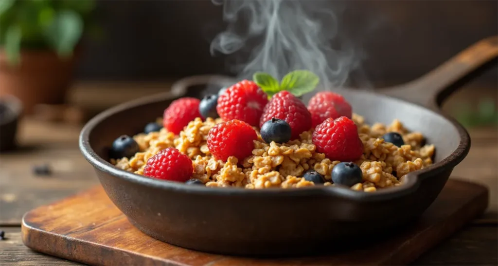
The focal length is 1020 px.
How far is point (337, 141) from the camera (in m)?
0.464
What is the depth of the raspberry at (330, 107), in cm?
50.8
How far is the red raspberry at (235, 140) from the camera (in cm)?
46.1
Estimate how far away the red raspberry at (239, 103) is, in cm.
49.4
